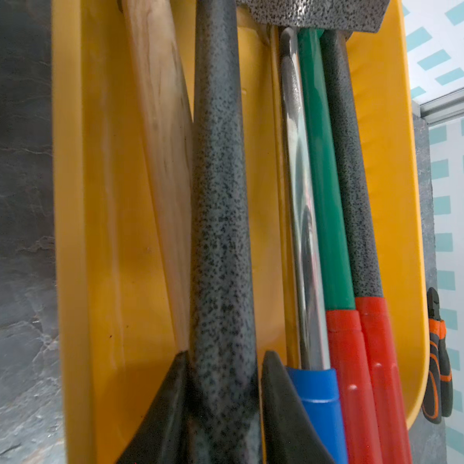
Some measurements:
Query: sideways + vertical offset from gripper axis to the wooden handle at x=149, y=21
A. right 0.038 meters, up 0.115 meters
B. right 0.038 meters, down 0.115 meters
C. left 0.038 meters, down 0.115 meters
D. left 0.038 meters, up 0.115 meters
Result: D.
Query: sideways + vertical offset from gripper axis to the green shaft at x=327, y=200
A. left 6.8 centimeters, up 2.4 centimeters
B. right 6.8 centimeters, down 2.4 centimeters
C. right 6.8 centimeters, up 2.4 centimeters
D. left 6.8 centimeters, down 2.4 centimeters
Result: C.
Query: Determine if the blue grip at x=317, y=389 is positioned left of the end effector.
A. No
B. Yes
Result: A.
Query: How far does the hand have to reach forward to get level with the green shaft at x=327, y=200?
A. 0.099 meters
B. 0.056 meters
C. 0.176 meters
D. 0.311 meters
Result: A.
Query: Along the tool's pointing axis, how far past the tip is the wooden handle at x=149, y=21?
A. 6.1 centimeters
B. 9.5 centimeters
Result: B.
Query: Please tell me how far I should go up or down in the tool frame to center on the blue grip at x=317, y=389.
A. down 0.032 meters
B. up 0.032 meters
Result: A.
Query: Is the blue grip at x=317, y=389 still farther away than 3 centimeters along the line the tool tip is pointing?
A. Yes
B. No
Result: B.
